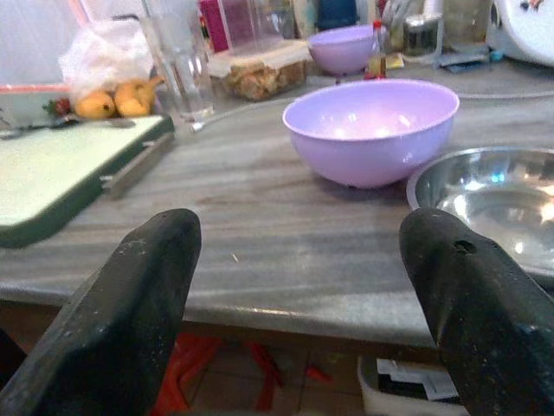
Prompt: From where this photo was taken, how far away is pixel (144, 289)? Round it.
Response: 6 centimetres.

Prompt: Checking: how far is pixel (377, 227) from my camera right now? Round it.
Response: 25 centimetres.

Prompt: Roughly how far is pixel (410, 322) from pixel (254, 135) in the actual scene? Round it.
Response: 32 centimetres.

